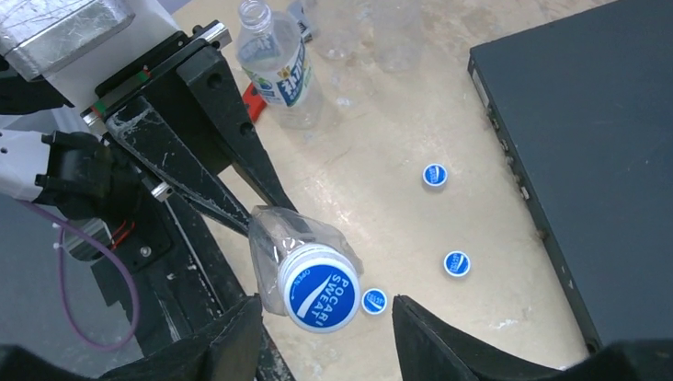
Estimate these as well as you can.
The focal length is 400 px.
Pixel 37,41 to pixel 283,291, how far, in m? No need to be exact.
about 0.12 meters

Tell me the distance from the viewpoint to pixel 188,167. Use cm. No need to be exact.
about 20 centimeters

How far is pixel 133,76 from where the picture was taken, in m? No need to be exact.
about 0.19 meters

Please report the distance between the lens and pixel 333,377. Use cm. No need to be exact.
about 45 centimeters

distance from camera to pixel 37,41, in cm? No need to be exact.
about 13 centimeters

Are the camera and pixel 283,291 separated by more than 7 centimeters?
yes

